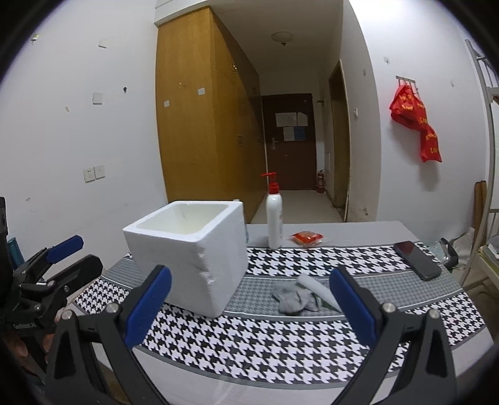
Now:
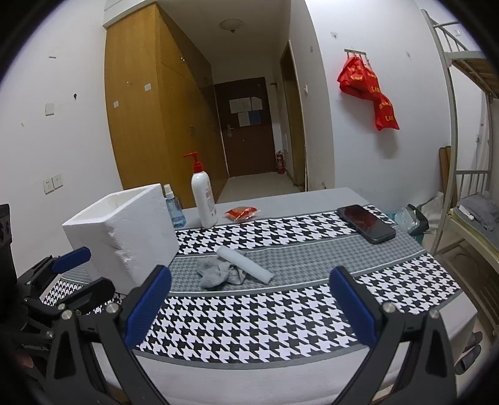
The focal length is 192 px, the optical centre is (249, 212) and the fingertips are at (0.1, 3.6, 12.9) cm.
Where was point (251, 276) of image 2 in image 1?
[327, 304]
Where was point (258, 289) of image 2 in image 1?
[334, 316]
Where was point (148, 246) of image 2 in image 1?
[227, 267]
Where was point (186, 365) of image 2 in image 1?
[269, 387]
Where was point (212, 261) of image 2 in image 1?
[290, 286]
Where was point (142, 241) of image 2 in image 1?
[223, 262]
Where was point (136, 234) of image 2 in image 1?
[220, 255]
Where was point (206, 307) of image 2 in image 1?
[286, 332]
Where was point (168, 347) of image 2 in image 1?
[249, 371]
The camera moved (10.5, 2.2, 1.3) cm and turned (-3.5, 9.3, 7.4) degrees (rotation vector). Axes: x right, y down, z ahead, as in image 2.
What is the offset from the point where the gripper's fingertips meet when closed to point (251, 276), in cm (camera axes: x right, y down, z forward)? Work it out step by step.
In image 1: (327, 304)
Lens distortion: too large to triangulate
Depth by eye ≈ 31.8 cm
Right of the camera ≈ 0.3 cm
Down from the camera ≈ 11.1 cm
From the fingertips = (right, down, depth) - fingertips = (0.3, 11.1, 31.8) - (0.1, 3.6, 12.9) = (0.2, 7.5, 18.9) cm
Between the fingers? no
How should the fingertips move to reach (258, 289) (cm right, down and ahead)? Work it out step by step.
In image 1: (334, 316)
Lens distortion: too large to triangulate
Depth by eye ≈ 28.7 cm
Right of the camera ≈ 1.3 cm
Down from the camera ≈ 12.3 cm
From the fingertips = (right, down, depth) - fingertips = (1.3, 12.3, 28.7) - (0.1, 3.6, 12.9) = (1.2, 8.7, 15.8) cm
Between the fingers? no
